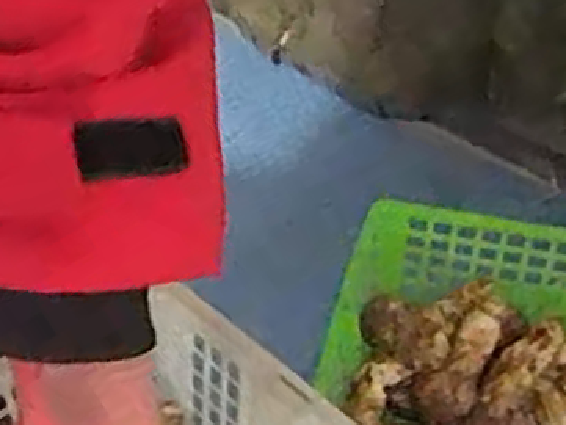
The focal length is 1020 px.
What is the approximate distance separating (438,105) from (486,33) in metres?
0.13

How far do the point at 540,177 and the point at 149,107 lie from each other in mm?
1101

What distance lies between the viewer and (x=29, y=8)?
0.35 metres

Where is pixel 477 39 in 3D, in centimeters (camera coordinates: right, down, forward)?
(25.3, -22.4, 136.0)

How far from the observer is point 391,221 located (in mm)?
737

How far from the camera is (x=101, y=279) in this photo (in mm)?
351

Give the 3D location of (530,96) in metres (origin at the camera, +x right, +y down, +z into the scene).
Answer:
(0.320, -0.149, 1.351)

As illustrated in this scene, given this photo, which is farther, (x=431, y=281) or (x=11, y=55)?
(x=431, y=281)

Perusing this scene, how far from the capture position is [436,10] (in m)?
1.37

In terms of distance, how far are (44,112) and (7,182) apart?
29 millimetres

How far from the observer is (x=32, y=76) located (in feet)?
1.16

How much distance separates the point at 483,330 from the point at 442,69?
77.3 centimetres

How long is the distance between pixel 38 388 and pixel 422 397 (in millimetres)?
362

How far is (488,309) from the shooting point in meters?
0.70

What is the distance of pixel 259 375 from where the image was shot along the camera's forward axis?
20.46 inches

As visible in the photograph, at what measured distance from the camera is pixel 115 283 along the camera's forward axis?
1.159ft

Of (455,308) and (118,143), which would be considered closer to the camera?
(118,143)

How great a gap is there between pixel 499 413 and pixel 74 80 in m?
0.40

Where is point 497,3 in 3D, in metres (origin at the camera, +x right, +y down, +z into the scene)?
(0.269, -0.261, 1.314)

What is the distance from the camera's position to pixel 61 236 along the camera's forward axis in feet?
1.12
